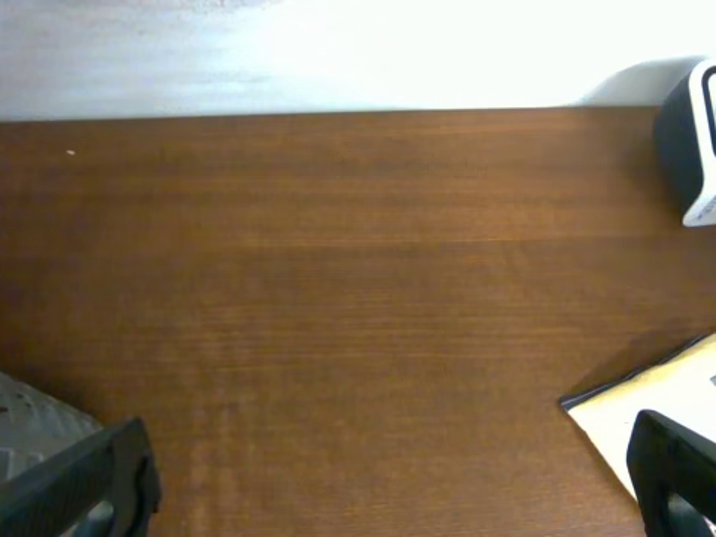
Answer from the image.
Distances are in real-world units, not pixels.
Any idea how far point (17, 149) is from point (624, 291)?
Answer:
22.9 inches
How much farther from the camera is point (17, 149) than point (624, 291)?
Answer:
3.9 inches
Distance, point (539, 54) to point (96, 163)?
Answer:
16.8 inches
